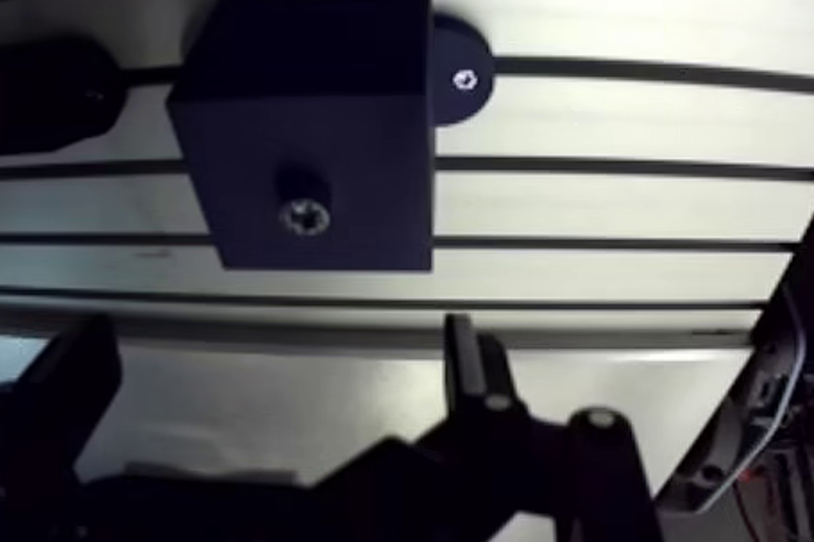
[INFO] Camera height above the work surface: 21.8cm.
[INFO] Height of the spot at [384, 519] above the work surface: 18.7cm.
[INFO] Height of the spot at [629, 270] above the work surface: 0.0cm.
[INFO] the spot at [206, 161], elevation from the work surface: 7.0cm.
